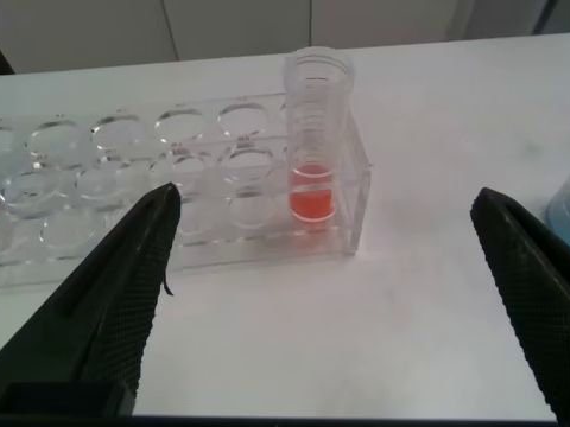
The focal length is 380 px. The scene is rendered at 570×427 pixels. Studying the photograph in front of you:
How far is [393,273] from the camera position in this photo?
23.5 centimetres

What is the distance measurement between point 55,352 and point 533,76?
42.8cm

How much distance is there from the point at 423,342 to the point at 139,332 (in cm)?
16.7

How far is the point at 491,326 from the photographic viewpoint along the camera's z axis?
0.698ft

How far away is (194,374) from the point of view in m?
0.202

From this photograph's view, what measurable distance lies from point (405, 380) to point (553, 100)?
292 millimetres

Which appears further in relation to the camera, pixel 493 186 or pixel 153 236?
pixel 493 186

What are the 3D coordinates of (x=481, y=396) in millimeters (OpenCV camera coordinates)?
(99, 93, 191)

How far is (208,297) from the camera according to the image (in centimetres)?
22.8

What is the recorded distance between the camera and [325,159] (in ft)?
0.672

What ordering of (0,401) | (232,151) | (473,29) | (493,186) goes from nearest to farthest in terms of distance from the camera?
(0,401) → (232,151) → (493,186) → (473,29)

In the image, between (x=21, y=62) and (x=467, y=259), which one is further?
(x=21, y=62)

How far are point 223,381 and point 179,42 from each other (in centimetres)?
108.7

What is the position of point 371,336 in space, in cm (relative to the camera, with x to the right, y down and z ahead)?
(4.8, 6.8, 21.1)

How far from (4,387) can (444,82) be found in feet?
1.249

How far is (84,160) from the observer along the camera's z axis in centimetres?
20.7

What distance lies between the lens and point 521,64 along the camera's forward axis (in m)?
0.367

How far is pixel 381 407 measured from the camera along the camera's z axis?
0.621 feet

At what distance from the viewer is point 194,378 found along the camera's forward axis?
20.0 cm

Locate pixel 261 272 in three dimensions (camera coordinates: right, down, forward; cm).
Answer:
(-1.4, 3.6, 23.8)

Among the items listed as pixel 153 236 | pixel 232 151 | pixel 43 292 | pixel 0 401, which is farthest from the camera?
pixel 43 292

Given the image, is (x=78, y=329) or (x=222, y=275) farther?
(x=222, y=275)

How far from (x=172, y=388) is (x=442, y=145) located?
0.256 metres
